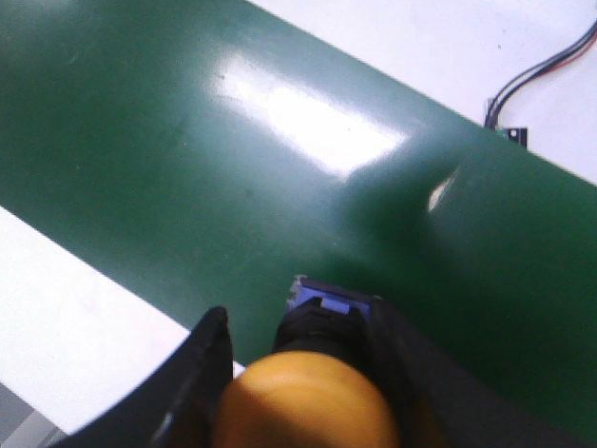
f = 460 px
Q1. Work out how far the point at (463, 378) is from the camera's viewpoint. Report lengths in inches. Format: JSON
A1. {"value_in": 3.1}

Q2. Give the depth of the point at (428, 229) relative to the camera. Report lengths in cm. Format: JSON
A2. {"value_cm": 18.6}

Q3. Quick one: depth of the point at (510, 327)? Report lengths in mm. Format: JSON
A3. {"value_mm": 183}

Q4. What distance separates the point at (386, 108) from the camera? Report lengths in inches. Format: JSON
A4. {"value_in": 7.3}

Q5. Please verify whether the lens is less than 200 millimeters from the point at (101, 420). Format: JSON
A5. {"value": true}

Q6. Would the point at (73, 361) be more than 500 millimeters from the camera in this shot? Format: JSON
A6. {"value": false}

